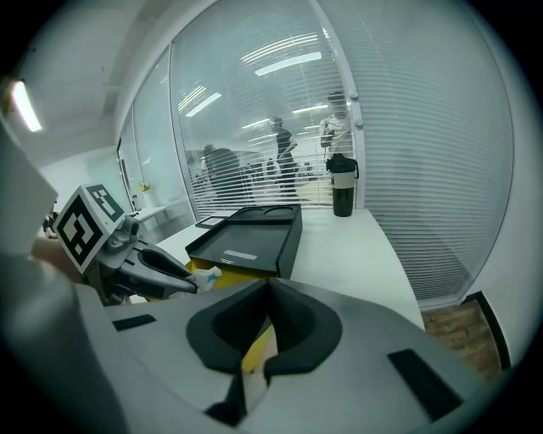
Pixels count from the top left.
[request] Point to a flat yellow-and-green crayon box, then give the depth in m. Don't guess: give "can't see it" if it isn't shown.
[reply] can't see it
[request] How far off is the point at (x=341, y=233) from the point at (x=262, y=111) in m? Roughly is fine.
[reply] 0.57 meters
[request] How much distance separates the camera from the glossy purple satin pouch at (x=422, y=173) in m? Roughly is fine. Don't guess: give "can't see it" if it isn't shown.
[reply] can't see it
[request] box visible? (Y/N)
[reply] Y
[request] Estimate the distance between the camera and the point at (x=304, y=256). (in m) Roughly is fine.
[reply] 0.27 meters
